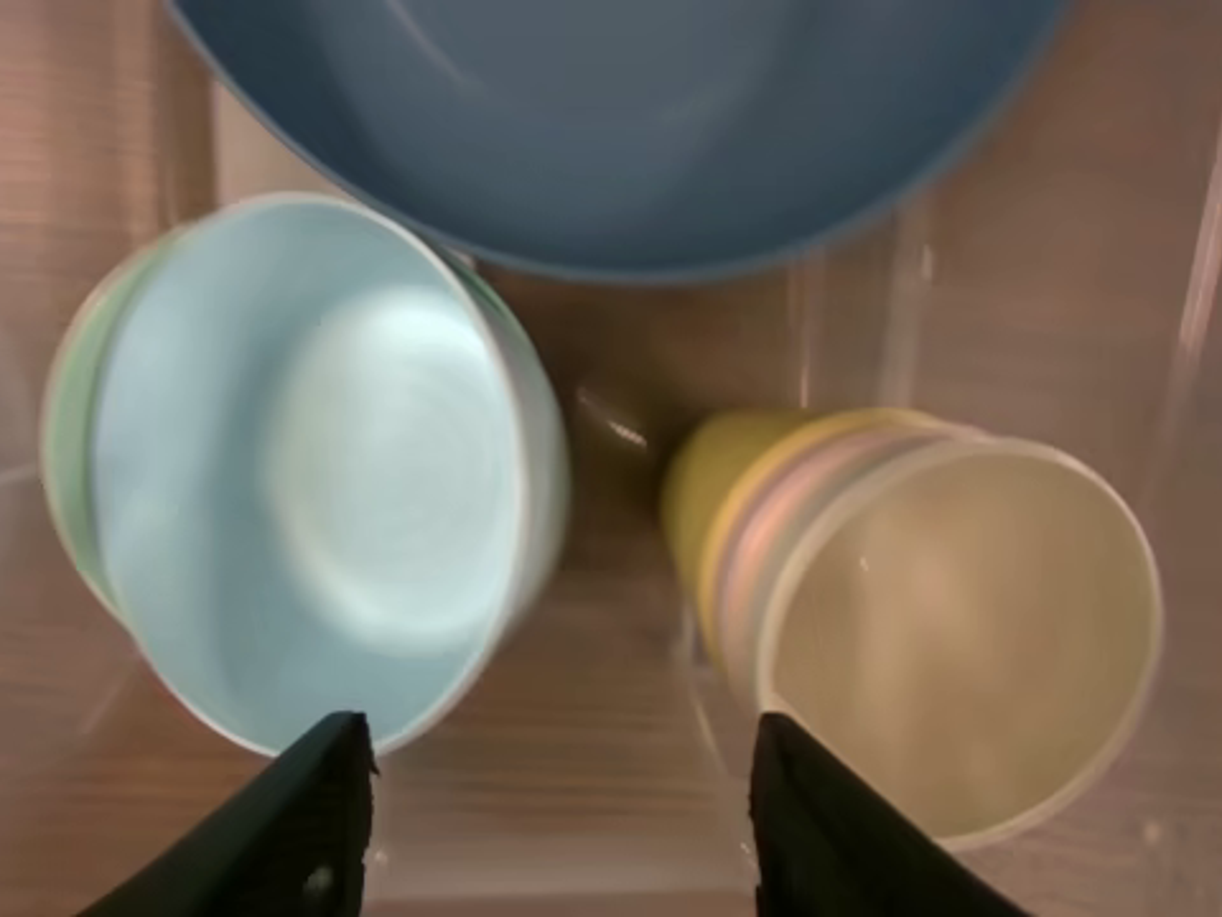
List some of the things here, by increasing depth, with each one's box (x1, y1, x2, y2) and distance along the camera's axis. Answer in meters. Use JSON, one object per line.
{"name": "beige cup", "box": [708, 418, 1163, 848], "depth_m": 0.149}
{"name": "yellow cup", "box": [662, 408, 934, 662], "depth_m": 0.198}
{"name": "light blue cup", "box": [92, 194, 568, 754], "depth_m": 0.204}
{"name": "blue bowl", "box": [171, 0, 1064, 283], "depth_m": 0.223}

